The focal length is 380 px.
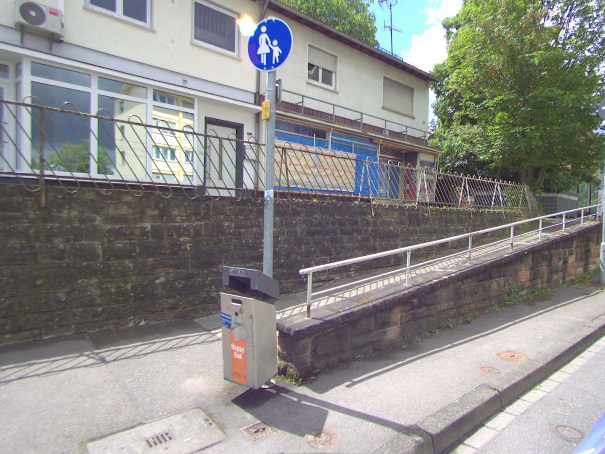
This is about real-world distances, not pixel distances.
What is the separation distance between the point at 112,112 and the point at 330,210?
12.2 ft

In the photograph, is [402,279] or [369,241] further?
[369,241]

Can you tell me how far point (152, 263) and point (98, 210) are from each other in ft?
2.86

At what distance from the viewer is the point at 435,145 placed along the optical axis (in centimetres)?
1787

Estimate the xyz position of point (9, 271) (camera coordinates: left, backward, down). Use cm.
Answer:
(299, -397, 43)

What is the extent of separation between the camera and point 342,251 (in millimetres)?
6929

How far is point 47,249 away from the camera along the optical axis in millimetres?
4173

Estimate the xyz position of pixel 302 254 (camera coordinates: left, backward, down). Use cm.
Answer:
(-1, -630, 44)

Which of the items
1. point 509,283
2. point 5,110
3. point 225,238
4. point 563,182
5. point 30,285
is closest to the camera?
point 30,285

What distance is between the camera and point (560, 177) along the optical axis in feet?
58.8

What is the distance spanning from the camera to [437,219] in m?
8.94

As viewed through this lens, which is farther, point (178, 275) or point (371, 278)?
point (371, 278)

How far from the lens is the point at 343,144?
14308 mm

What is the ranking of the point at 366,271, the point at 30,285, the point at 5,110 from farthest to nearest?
the point at 5,110 > the point at 366,271 > the point at 30,285

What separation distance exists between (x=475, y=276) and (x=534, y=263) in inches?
87.8

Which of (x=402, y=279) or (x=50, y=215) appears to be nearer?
(x=50, y=215)

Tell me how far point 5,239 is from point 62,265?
567 mm

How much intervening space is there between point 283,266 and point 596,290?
6.34 metres

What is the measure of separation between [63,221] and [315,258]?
3.67 metres

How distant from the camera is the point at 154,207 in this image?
16.2 ft

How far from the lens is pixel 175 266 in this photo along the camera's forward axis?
500 cm

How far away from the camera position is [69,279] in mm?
4268

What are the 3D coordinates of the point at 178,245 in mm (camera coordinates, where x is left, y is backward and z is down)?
(1642, -5053, 232)
